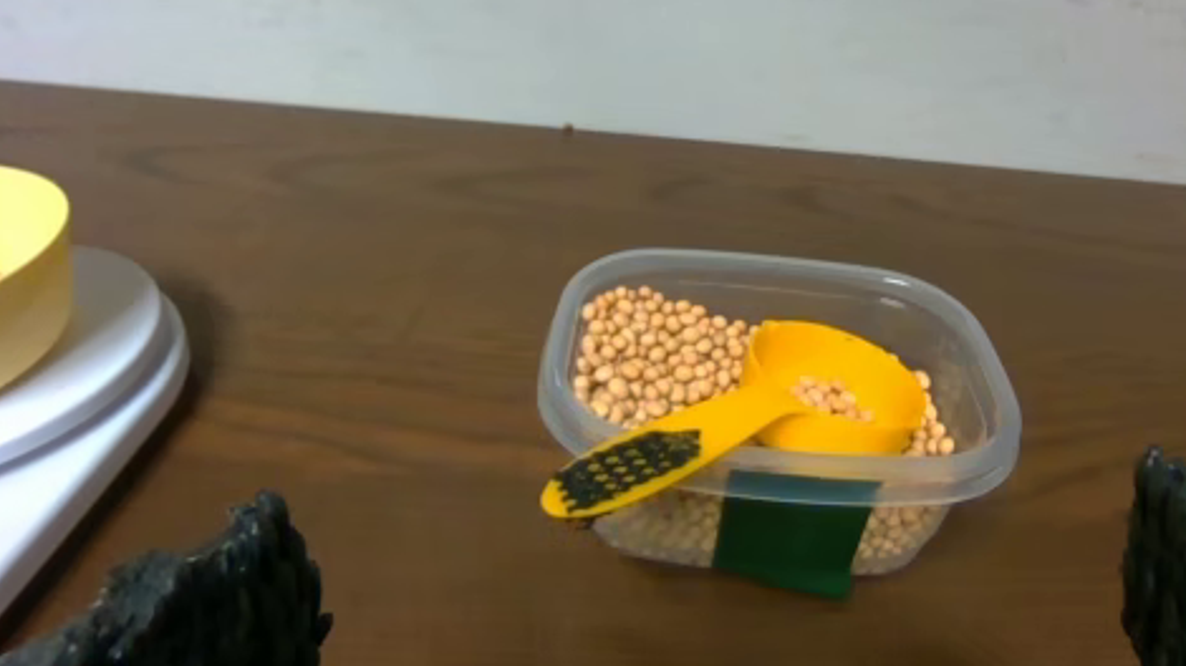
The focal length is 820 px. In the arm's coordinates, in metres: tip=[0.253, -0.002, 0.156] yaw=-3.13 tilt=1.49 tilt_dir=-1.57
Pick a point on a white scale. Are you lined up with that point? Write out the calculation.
White scale: at (6, 467)
Where the gripper would land if lowered straight down: below the picture
Error right in the picture ≈ -0.213 m
Error up in the picture ≈ 0.133 m
Picture right, in the arm's axes = (cos(yaw), sin(yaw)) = (cos(-3.13), sin(-3.13)) = (-1.000, -0.012)
Picture up, in the arm's axes = (-sin(yaw), cos(yaw)) = (0.012, -1.000)
Move = error right × picture right + error up × picture up = -0.213 × (-1.000, -0.012) + 0.133 × (0.012, -1.000) = (0.215, -0.130) m
New position = tip + move = (0.253, -0.002) + (0.215, -0.130) = (0.468, -0.132) m
Distance to move = √(0.215² + (-0.130)²) = 0.251 m
Lined up (within 0.02 m)? 0.251 ≥ 0.02, so no
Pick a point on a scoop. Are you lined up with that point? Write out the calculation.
Scoop: at (652, 455)
Where the gripper would land if lowered straight down: below the picture
Error right in the picture ≈ -0.003 m
Error up in the picture ≈ 0.104 m
Picture right, in the arm's axes = (cos(yaw), sin(yaw)) = (cos(-3.13), sin(-3.13)) = (-1.000, -0.012)
Picture up, in the arm's axes = (-sin(yaw), cos(yaw)) = (0.012, -1.000)
Move = error right × picture right + error up × picture up = -0.003 × (-1.000, -0.012) + 0.104 × (0.012, -1.000) = (0.004, -0.104) m
New position = tip + move = (0.253, -0.002) + (0.004, -0.104) = (0.257, -0.106) m
Distance to move = √(0.004² + (-0.104)²) = 0.104 m
Lined up (within 0.02 m)? 0.104 ≥ 0.02, so no
